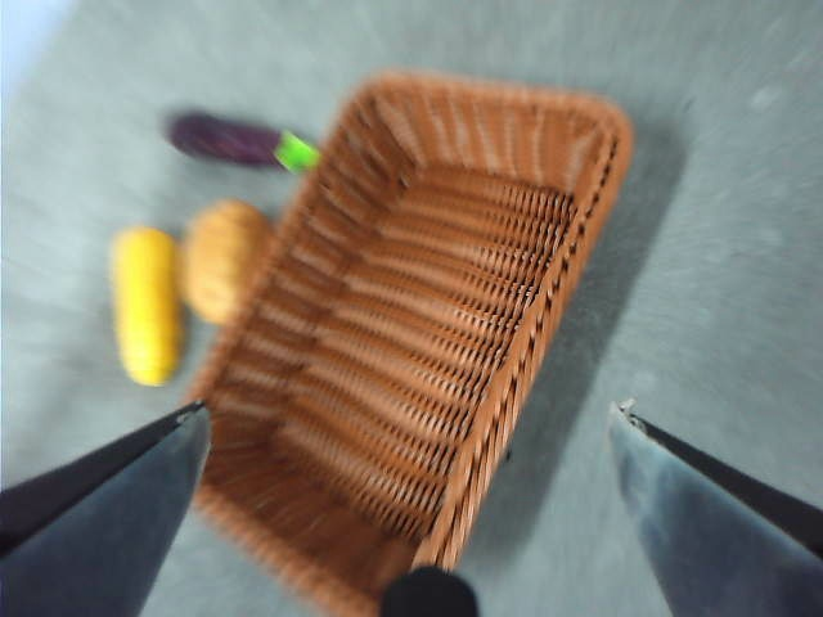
Q: If the robot was trying to centre the yellow vegetable at (144, 256), did its aim overshoot to the left?
A: No
Q: Which sideways direction, left or right, would bring the gripper nearer to the yellow vegetable at (144, 256) as the camera sees it?
A: Left
